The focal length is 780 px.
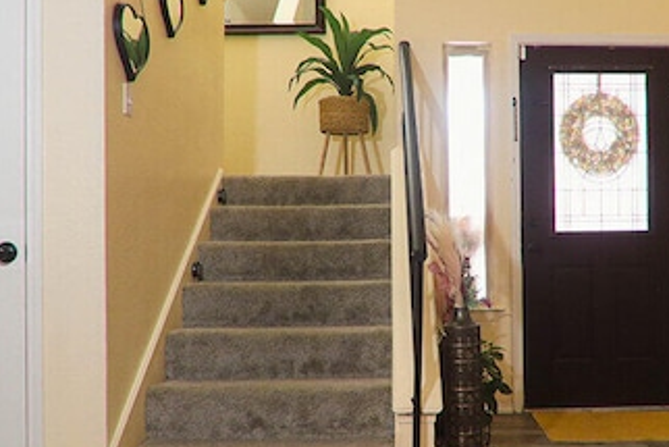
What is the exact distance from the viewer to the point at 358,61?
4.86 m

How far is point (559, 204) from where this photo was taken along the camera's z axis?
4409mm

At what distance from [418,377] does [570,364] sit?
1.97 meters

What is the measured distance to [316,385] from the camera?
10.1 ft

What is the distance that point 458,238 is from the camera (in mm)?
3603

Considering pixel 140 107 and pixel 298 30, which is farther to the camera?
pixel 298 30

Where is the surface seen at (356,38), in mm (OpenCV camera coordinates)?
(133, -1051, 4466)

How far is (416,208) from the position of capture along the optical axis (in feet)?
8.77

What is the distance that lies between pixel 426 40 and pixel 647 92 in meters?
1.31

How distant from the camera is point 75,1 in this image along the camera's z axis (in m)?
2.79

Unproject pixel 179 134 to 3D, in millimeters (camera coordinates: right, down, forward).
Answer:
(-686, -401, 3611)

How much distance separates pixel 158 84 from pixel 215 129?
3.07ft

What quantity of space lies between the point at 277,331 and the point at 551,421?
5.61ft

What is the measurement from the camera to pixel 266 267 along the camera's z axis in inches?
146

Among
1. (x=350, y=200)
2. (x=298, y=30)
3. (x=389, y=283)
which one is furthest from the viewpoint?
(x=298, y=30)

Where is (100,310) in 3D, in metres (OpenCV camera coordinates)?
(-0.79, 0.30, 2.76)

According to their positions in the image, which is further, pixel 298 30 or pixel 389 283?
pixel 298 30

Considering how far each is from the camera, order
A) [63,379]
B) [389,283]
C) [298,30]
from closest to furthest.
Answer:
1. [63,379]
2. [389,283]
3. [298,30]

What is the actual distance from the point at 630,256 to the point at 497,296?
81 cm

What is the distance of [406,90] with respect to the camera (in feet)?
9.30

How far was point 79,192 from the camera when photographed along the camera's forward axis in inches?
109

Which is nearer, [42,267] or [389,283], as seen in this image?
[42,267]

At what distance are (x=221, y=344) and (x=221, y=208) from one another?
0.95 m
